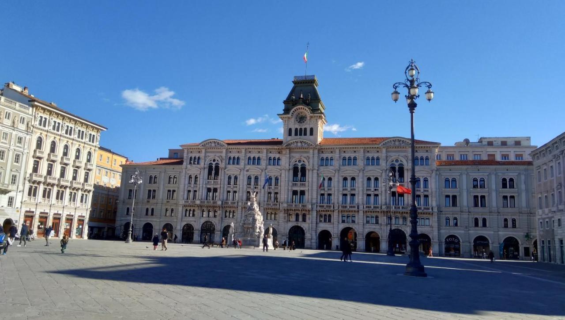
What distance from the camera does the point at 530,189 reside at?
60.1 meters

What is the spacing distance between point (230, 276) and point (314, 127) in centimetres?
5409

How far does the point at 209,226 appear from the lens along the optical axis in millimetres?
69500

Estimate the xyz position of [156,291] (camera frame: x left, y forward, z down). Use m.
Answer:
(3.66, 11.90, 3.82)

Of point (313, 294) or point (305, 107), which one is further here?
point (305, 107)

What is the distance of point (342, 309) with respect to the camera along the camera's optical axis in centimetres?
1030

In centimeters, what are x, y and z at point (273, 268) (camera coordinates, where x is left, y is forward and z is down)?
(51, 2188, 579)

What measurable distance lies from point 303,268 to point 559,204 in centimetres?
3524

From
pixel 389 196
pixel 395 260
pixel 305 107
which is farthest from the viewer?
pixel 305 107

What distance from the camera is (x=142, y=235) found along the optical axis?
71.3 metres

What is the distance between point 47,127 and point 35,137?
2.24m

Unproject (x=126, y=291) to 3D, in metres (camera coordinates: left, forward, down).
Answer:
(4.42, 11.59, 3.73)

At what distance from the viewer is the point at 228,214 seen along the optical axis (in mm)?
69000

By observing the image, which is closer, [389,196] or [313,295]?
[313,295]

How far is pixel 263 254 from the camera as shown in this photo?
3662 cm

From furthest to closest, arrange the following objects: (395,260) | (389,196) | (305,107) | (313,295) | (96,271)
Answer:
(305,107) → (389,196) → (395,260) → (96,271) → (313,295)

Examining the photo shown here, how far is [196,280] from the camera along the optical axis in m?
14.7

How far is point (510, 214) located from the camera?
6022 centimetres

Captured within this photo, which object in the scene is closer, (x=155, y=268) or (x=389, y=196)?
(x=155, y=268)

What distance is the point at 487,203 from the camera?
61438 mm

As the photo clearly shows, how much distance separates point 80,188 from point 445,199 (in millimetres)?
55905

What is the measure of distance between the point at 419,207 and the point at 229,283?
5232 centimetres

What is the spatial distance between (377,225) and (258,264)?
4315cm
